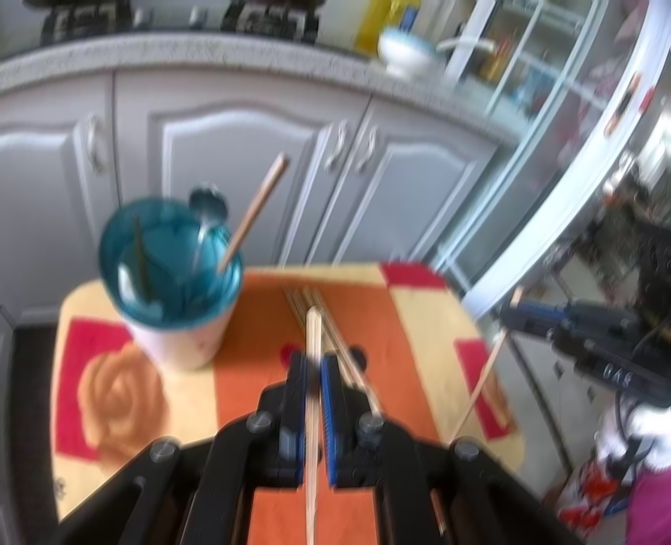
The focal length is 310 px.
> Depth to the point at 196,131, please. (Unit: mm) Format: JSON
{"answer_mm": 437}
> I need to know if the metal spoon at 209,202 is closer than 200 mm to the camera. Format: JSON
{"answer": false}
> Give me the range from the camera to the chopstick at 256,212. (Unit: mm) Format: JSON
{"answer_mm": 238}
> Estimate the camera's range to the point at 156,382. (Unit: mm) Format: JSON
{"answer_mm": 262}
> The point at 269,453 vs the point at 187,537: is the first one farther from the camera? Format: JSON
{"answer": true}
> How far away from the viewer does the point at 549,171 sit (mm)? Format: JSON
{"answer_mm": 777}
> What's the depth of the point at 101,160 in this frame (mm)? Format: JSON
{"answer_mm": 386}
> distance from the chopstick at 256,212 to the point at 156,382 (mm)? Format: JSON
{"answer_mm": 200}
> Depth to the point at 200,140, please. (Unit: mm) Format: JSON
{"answer_mm": 454}
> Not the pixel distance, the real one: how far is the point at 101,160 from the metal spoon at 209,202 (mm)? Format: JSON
{"answer_mm": 342}
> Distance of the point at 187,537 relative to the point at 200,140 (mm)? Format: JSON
{"answer_mm": 537}
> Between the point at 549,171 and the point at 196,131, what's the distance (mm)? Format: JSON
{"answer_mm": 976}
